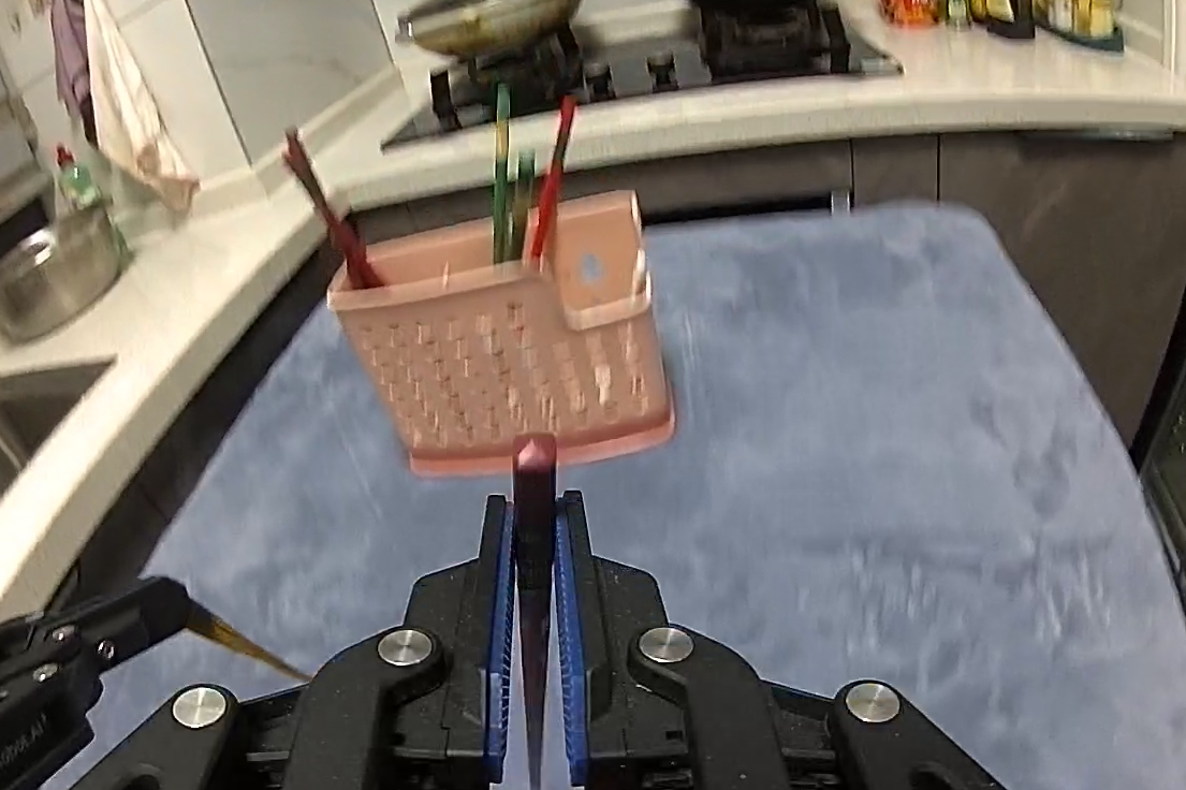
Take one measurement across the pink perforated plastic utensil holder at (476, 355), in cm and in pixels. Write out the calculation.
Actual size ≈ 18.1 cm
Edges: (367, 373), (653, 316)
Size in pixels = sqrt((653 - 367)^2 + (373 - 316)^2) = 292 px
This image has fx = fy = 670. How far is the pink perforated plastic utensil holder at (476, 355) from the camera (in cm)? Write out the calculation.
Distance = focal length * actual size / size in pixels = 670 * 18.1 / 292 = 41.5 cm
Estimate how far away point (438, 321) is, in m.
0.378
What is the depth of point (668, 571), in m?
0.349
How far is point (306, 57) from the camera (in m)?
1.041
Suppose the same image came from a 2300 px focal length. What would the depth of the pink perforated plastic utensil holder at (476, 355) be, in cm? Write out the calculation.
Distance = focal length * actual size / size in pixels = 2300 * 18.1 / 292 = 142.6 cm
